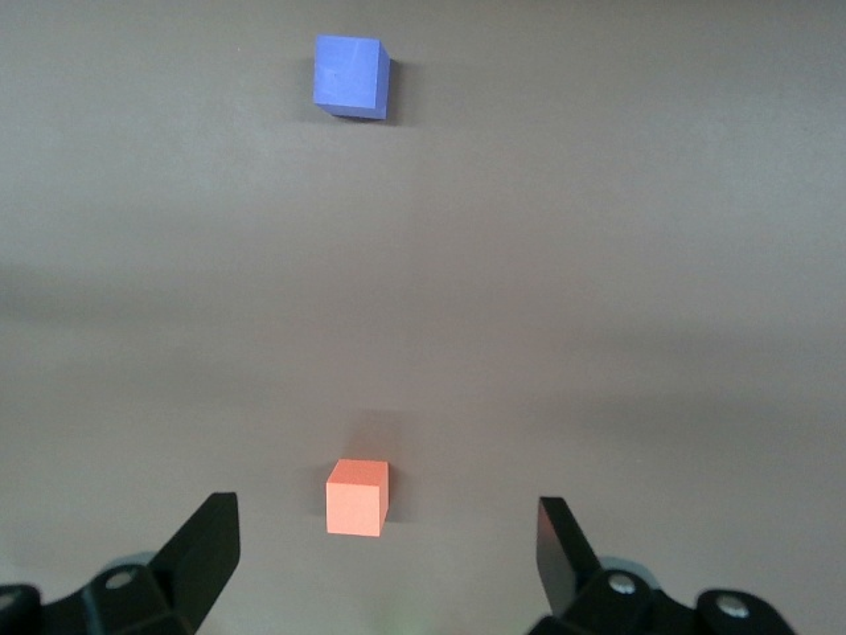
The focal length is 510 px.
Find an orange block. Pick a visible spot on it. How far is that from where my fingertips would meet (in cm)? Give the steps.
Where the fingertips would meet: at (392, 506), depth ≈ 16.4 cm
Orange block: at (357, 486), depth ≈ 56.8 cm
Ahead = object depth - fingertip depth = 56.8 - 16.4 = 40.4 cm
Right of the fingertips ≈ -6.6 cm
Down from the fingertips ≈ 12.5 cm
Total distance = √(ahead² + right² + down²) = √(40.4² + (-6.6)² + 12.5²) = 42.8 cm
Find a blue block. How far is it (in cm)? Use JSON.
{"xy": [350, 65], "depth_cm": 47.3}
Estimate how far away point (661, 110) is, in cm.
51.2
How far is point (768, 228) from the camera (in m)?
0.527
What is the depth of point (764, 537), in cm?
59.8
